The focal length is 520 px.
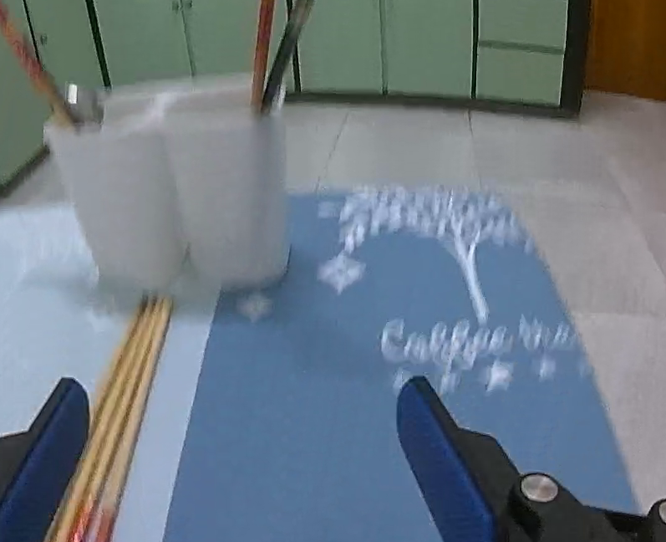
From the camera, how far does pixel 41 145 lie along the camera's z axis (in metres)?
1.753

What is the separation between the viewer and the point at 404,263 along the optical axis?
1.178 feet

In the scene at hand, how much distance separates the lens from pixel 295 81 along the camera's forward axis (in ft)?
6.740

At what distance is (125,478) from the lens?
0.734ft

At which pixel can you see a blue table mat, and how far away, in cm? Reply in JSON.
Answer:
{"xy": [326, 503], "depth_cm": 21.9}

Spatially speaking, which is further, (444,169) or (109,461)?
(444,169)

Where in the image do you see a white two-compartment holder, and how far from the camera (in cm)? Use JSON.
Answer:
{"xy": [176, 195], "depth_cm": 30.7}

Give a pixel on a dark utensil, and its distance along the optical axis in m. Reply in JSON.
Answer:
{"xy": [296, 18], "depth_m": 0.225}

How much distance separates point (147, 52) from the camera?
2.051 m

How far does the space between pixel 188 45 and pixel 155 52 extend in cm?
17.3

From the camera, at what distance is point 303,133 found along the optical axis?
1.838 m

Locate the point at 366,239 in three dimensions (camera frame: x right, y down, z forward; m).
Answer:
(0.025, -0.023, 0.382)

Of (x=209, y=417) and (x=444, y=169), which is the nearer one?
(x=209, y=417)

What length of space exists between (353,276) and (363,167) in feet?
4.248

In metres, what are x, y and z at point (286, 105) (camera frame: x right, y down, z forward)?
(-0.186, -0.700, 2.096)

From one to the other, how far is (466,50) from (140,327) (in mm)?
1898

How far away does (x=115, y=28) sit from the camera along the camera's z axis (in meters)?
1.992

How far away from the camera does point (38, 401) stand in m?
0.260

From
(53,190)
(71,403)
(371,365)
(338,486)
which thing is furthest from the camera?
(53,190)

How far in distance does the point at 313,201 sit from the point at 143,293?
163 mm
